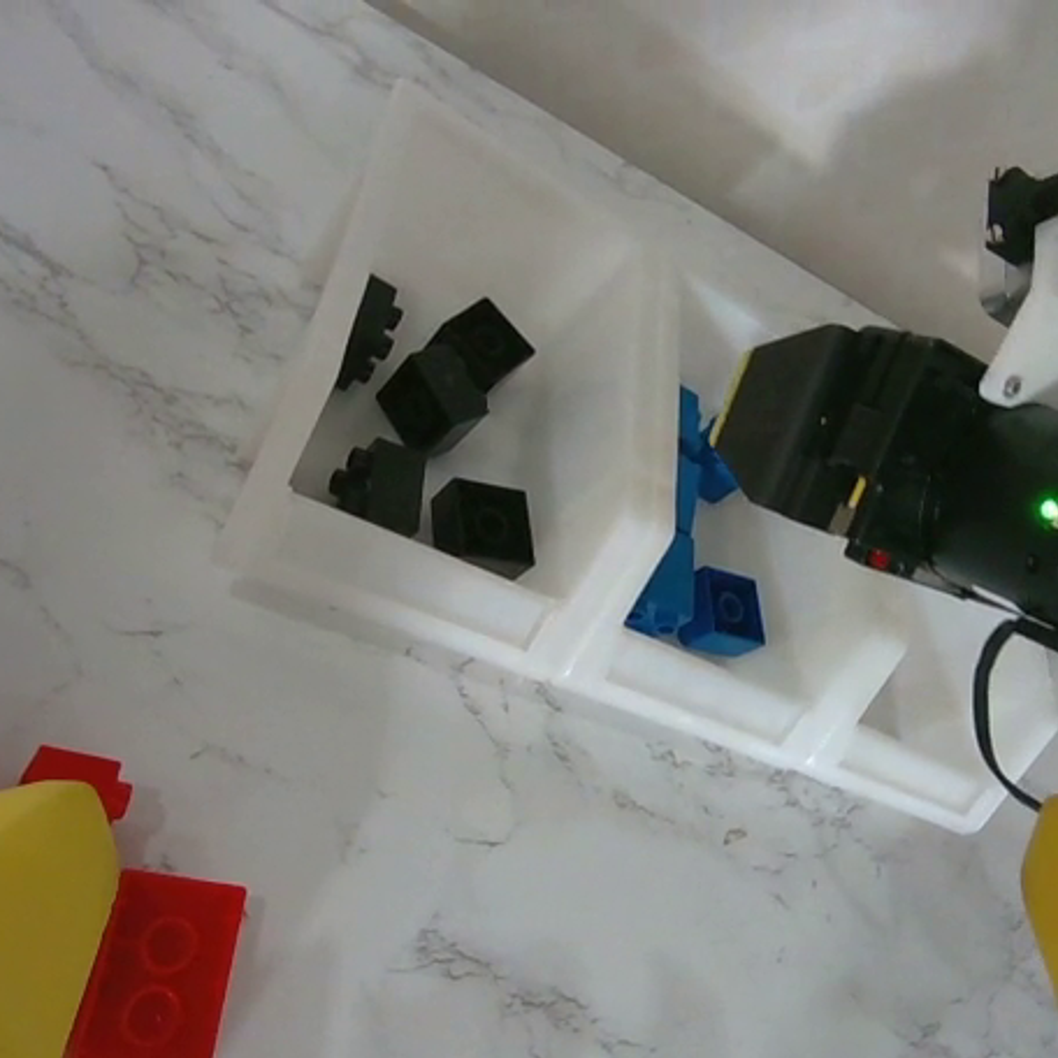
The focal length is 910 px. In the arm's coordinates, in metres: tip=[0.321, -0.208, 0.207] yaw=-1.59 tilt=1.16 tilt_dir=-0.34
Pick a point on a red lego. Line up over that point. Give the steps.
Red lego: pixel (147, 1026)
Going straight down, the gripper lands at: (141, 970)
Offset right in the picture ≈ 0.004 m
Offset up in the picture ≈ -0.012 m
Picture right, in the arm's axes = (cos(yaw), sin(yaw)) = (cos(-1.59), sin(-1.59)) = (-0.019, -1.000)
Picture up, in the arm's axes = (-sin(yaw), cos(yaw)) = (1.000, -0.019)
Move = offset right × picture right + offset up × picture up = 0.004 × (-0.019, -1.000) + (-0.012) × (1.000, -0.019) = (-0.012, -0.004) m
Goal = tip + move = (0.321, -0.208) + (-0.012, -0.004) = (0.309, -0.212) m
Length of the move = √((-0.012)² + (-0.004)²) = 0.013 m
Lined up before moving (within 0.02 m)? 0.013 < 0.02, so yes
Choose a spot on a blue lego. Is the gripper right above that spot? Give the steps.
Blue lego: pixel (725, 627)
Going straight down, the gripper lands at: (141, 970)
Offset right in the picture ≈ 0.202 m
Offset up in the picture ≈ 0.152 m
Picture right, in the arm's axes = (cos(yaw), sin(yaw)) = (cos(-1.59), sin(-1.59)) = (-0.019, -1.000)
Picture up, in the arm's axes = (-sin(yaw), cos(yaw)) = (1.000, -0.019)
Move = offset right × picture right + offset up × picture up = 0.202 × (-0.019, -1.000) + 0.152 × (1.000, -0.019) = (0.148, -0.205) m
Goal = tip + move = (0.321, -0.208) + (0.148, -0.205) = (0.469, -0.413) m
Length of the move = √(0.148² + (-0.205)²) = 0.253 m
Lined up (within 0.02 m)? 0.253 ≥ 0.02, so no
